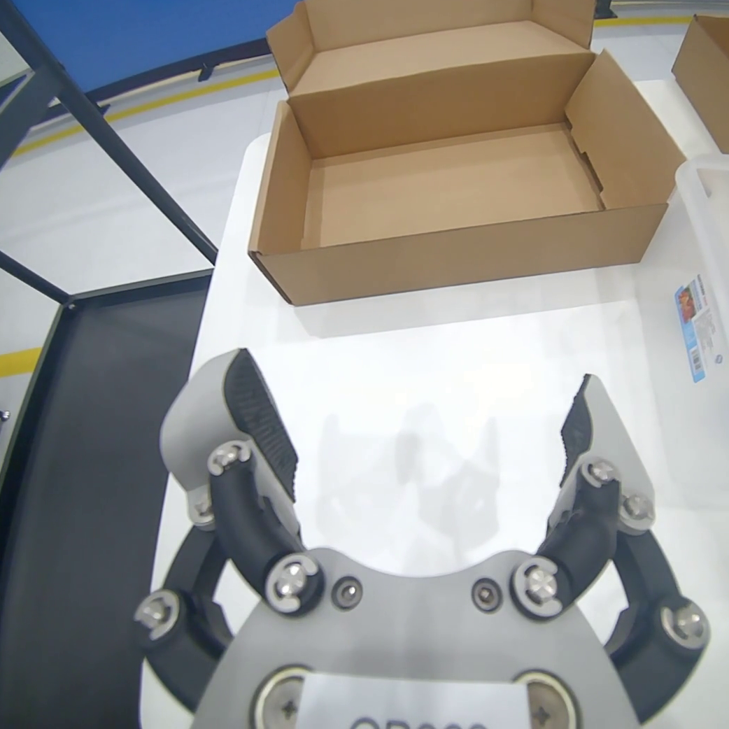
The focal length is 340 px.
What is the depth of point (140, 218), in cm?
105.6
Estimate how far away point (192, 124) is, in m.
1.286
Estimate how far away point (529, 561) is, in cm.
6.2
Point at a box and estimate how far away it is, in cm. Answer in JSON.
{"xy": [498, 163], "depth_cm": 33.5}
